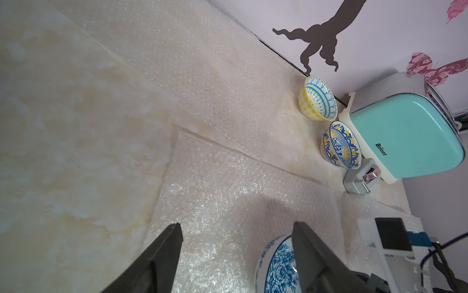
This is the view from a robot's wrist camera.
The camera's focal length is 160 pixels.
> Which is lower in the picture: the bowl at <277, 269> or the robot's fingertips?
the bowl at <277, 269>
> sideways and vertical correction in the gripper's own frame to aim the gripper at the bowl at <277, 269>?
right: 2 inches / down: 6 inches
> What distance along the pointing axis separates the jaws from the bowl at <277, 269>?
2 inches
